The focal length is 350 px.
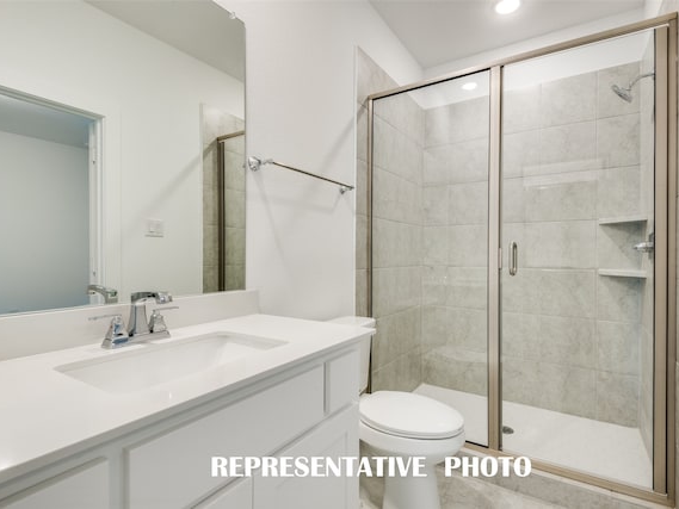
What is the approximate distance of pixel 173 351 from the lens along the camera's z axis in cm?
93

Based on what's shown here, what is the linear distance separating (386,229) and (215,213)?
118 cm

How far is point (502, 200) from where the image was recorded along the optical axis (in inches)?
72.3

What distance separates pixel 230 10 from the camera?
1.26 meters

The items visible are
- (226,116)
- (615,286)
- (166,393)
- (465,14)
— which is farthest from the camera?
(465,14)

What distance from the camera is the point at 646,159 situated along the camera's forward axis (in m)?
1.53

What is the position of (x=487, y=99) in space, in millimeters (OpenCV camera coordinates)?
(792, -828, 1869)

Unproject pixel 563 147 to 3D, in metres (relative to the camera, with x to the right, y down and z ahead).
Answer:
(1.24, -0.59, 1.92)

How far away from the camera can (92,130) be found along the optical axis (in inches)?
36.5

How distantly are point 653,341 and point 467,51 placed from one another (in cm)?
221

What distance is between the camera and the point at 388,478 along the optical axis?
141 cm

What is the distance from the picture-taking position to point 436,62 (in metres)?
2.74

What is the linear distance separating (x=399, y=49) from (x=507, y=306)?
1.88 m

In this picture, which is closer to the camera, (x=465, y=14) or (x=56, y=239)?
(x=56, y=239)

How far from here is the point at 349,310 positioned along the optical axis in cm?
198

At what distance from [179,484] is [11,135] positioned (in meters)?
0.80

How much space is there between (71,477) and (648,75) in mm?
2259

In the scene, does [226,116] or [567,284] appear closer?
[226,116]

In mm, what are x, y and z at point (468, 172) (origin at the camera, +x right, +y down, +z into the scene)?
(743, -473, 2015)

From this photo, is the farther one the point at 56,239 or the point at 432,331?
the point at 432,331

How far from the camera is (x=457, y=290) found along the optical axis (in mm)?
2068

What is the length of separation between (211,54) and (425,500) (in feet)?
5.82

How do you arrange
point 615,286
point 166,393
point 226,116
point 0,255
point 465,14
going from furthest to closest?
1. point 465,14
2. point 615,286
3. point 226,116
4. point 0,255
5. point 166,393
